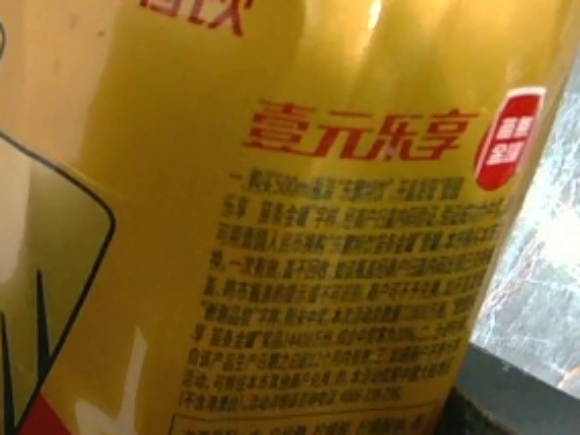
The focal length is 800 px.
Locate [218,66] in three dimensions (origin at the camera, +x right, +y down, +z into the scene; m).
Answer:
(-0.006, -0.012, 0.061)

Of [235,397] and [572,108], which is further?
[572,108]

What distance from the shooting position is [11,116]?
6.8 centimetres

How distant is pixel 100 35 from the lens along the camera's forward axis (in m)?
0.062

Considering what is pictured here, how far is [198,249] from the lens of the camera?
69mm

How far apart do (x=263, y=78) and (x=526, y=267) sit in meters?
0.263

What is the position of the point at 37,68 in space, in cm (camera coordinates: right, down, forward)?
(-2.1, -1.3, 6.5)

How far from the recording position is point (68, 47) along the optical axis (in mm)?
63

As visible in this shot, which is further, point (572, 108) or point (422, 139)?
point (572, 108)

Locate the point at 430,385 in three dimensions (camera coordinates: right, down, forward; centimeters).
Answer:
(1.4, 1.7, 8.7)

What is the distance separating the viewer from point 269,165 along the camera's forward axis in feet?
0.215

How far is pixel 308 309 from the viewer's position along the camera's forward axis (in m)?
0.075

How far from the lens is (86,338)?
0.076m

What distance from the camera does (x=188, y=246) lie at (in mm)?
69

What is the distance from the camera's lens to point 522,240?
0.307 metres

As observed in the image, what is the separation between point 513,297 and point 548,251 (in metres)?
0.021

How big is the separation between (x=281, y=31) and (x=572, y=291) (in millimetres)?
274

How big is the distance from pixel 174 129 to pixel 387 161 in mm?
18

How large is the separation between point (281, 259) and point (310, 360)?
0.042 feet
